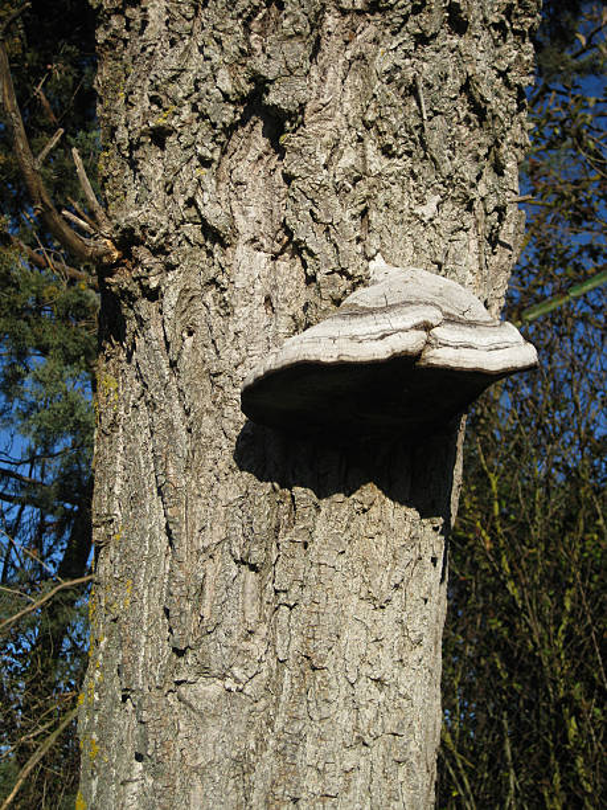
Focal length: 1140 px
From this vantage point, how far off is the shelf fungus cap near (386, 360)? Answer: 905 millimetres
I need to know: is point (450, 224) over 700 millimetres from the camera? Return a boolean. Answer: true
Please report the distance between the lens and point (386, 105). Answer: 1113 millimetres
What's the depth to point (214, 216)? Answer: 1104 millimetres
For the log: distance between point (386, 659) and the shelf fungus cap near (386, 360)? Answer: 286 millimetres
What's the camera's distance to point (386, 659)? Answer: 1018 millimetres
